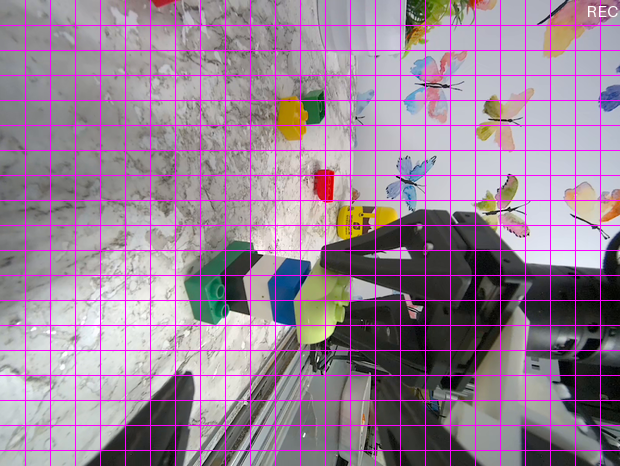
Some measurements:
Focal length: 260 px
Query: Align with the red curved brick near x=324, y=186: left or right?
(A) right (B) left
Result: (A)
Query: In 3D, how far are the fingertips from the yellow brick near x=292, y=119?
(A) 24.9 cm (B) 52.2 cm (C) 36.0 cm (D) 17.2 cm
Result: (A)
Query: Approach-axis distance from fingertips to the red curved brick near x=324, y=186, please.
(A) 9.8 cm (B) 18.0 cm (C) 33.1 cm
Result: (C)
